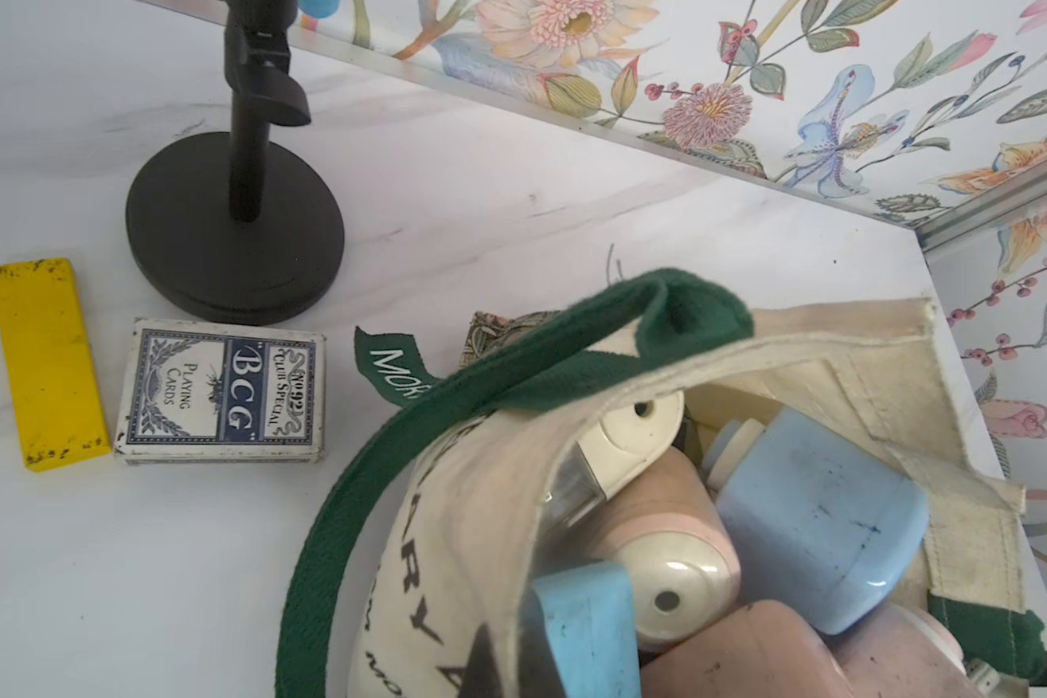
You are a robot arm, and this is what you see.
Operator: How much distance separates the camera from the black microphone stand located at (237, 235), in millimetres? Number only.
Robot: 292
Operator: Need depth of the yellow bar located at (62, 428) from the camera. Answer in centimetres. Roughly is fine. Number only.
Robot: 24
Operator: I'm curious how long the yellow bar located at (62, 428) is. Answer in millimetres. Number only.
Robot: 92
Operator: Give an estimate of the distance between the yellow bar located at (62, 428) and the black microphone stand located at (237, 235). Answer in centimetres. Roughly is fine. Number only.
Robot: 12
